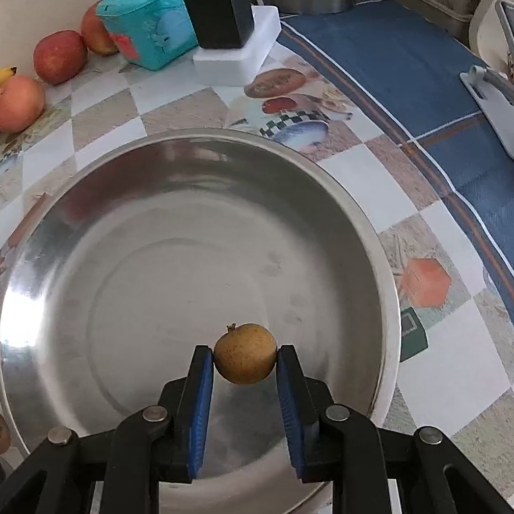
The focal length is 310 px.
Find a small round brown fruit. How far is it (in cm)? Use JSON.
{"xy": [245, 354], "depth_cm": 11.4}
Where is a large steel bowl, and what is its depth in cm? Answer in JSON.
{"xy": [49, 231], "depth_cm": 18.3}
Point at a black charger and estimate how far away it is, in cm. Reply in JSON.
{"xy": [220, 9], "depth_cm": 16.7}
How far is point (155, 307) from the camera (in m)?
0.18
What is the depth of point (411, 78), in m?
0.21
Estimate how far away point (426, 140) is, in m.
0.18
